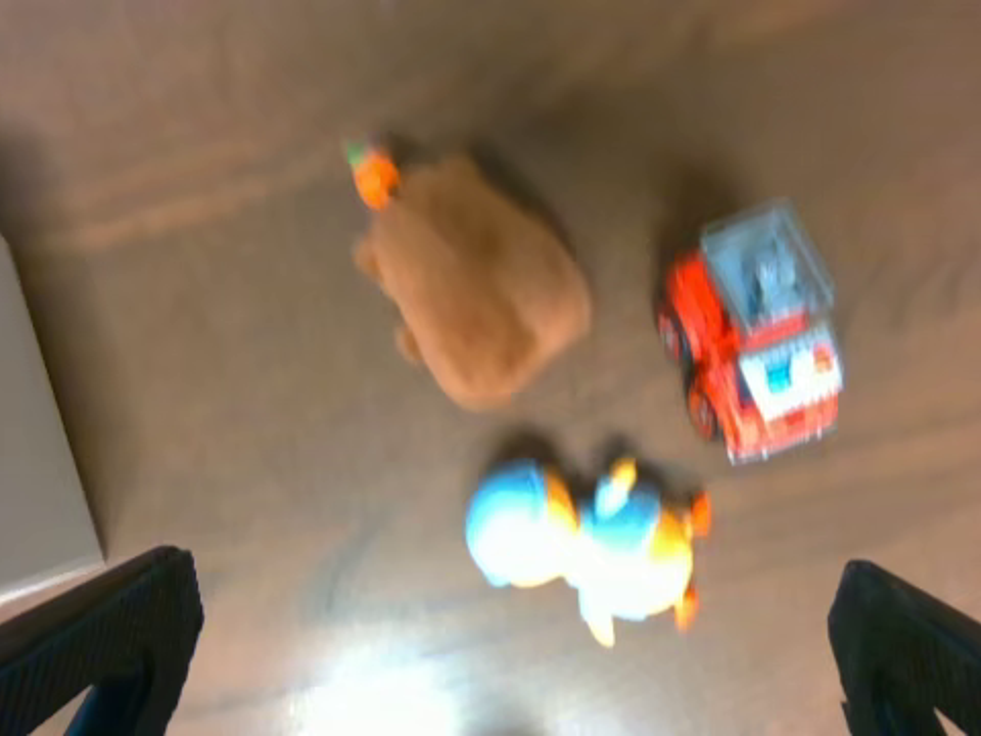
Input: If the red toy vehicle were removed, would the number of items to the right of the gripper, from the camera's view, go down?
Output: yes
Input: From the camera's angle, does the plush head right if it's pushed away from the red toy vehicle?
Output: no
